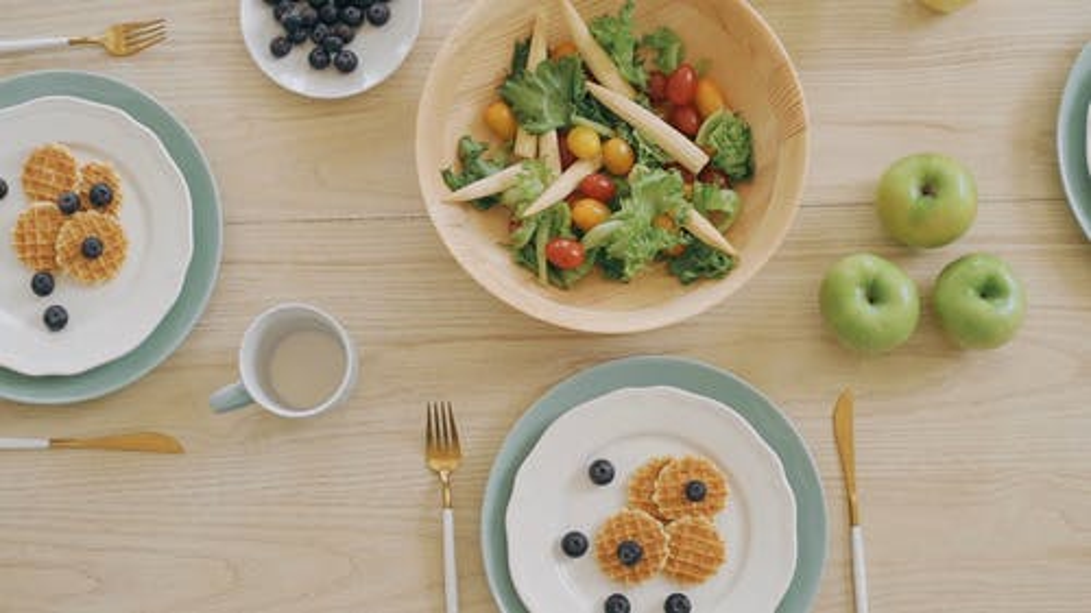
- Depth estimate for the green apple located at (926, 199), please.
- 1.226 m
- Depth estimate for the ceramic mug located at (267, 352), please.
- 1.221 m
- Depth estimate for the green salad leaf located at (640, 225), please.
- 1.192 m
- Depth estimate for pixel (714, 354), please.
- 1.252 m
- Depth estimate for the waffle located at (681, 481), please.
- 1.210 m
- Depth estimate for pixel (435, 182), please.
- 1.203 m
